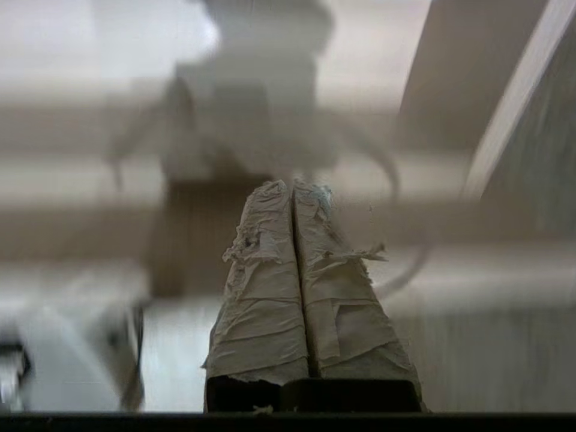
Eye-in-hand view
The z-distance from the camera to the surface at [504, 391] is 431 mm.
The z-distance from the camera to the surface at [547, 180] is 373 mm.
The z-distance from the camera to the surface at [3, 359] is 568 mm.
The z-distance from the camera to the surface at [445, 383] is 543 mm.
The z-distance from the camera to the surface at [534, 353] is 390 mm.
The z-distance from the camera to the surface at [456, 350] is 516 mm.
